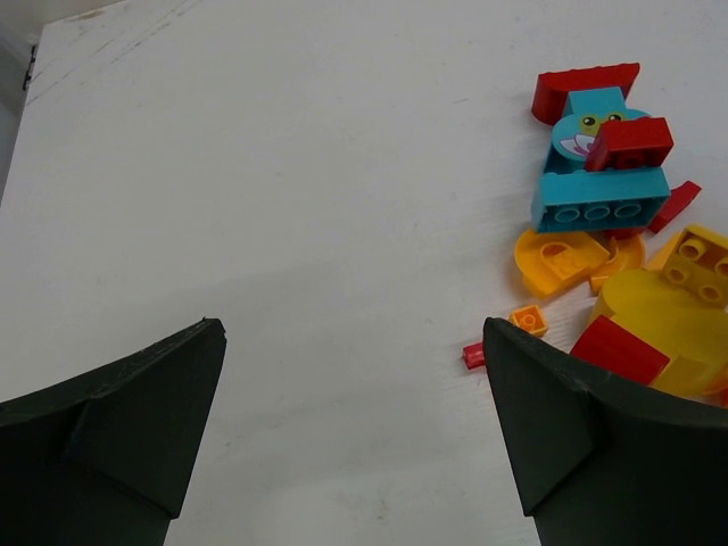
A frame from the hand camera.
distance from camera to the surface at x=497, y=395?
In camera coordinates, the surface at x=497, y=395 has a depth of 5.4 in.
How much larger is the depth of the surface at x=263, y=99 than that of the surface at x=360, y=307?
Relative to the camera, the surface at x=263, y=99 is deeper than the surface at x=360, y=307 by 3.8 in.
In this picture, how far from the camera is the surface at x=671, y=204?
By my estimate, the surface at x=671, y=204 is 10.3 in from the camera.
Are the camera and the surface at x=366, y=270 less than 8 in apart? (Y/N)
N
